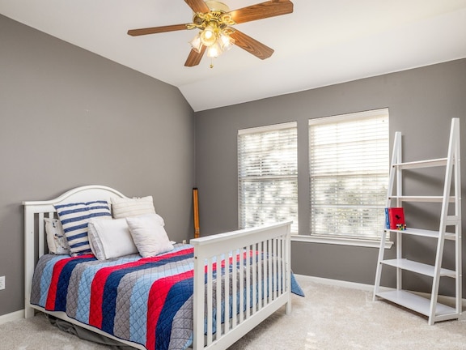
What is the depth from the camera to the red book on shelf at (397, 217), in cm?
297.9
